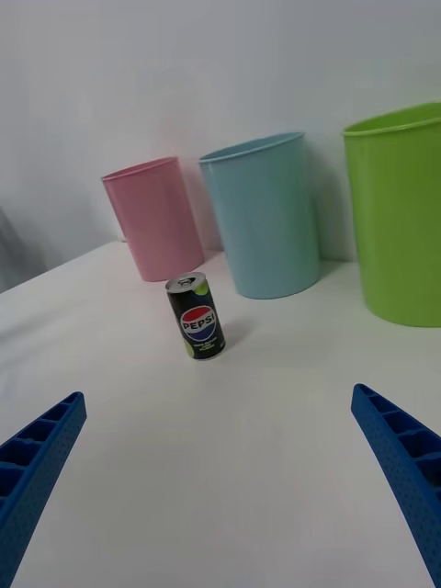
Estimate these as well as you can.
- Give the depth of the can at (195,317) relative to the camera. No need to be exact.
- around 0.44 m
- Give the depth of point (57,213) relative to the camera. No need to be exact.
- around 1.36 m
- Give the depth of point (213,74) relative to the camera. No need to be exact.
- around 0.61 m
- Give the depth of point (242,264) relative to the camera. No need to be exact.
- around 0.56 m
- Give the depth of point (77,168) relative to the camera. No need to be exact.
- around 1.09 m
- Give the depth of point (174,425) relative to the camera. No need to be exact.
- around 0.38 m
